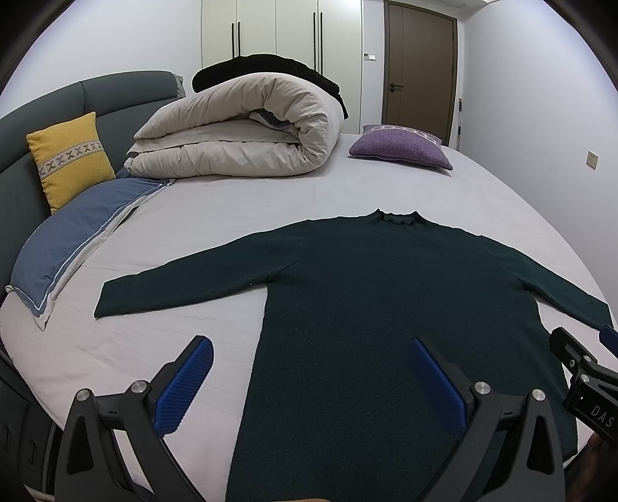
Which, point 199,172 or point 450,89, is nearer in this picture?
point 199,172

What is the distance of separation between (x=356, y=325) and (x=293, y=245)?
0.186 meters

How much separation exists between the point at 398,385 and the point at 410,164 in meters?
0.849

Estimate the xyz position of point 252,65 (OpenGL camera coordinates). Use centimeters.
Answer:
(-18.7, 66.2, -55.7)

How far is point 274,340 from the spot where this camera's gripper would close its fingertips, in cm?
15.3

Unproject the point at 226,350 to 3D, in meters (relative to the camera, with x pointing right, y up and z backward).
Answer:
(-0.103, -0.104, -0.268)

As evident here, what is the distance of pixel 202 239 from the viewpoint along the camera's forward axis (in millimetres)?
452

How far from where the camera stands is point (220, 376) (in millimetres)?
240

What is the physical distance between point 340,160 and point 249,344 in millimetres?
742

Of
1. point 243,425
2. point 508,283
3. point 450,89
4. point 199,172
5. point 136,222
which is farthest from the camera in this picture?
point 450,89

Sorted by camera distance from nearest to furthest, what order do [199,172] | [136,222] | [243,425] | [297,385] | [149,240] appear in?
[243,425] → [297,385] → [149,240] → [136,222] → [199,172]

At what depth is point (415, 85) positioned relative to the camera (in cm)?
180.5

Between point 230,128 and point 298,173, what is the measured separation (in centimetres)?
29.4

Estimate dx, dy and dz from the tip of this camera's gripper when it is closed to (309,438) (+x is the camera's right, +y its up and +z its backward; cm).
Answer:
(0.1, -12.9, -5.1)

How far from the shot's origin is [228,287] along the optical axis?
1.100 ft

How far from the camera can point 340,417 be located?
0.197 m

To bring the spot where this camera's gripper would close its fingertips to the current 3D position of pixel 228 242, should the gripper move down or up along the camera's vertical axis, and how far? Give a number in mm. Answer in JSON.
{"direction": "up", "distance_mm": 81}

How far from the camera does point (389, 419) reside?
7.47 inches

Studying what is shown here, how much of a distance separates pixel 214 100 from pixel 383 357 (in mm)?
808

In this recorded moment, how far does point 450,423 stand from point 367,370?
183mm

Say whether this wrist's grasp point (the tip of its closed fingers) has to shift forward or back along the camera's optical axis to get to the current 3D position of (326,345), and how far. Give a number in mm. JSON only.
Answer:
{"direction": "forward", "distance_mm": 133}

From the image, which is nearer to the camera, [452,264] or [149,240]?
[452,264]

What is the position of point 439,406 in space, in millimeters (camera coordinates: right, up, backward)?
(52, -56, -71)

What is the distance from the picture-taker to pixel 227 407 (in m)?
0.212

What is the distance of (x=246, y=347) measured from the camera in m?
0.272

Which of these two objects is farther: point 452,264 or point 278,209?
point 278,209

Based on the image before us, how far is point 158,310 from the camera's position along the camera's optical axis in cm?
31.0
